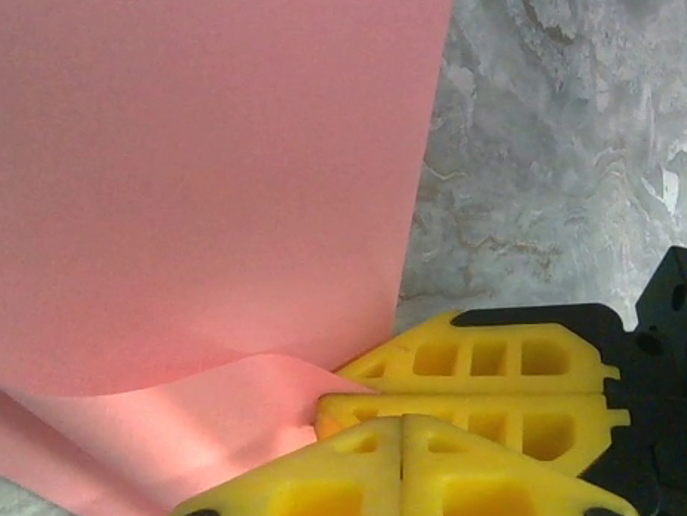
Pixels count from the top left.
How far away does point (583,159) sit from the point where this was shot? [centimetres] Close to 21.7 cm.
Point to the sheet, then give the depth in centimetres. (176,142), 10.5 cm
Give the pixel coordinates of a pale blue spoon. There isn't a pale blue spoon in this view.
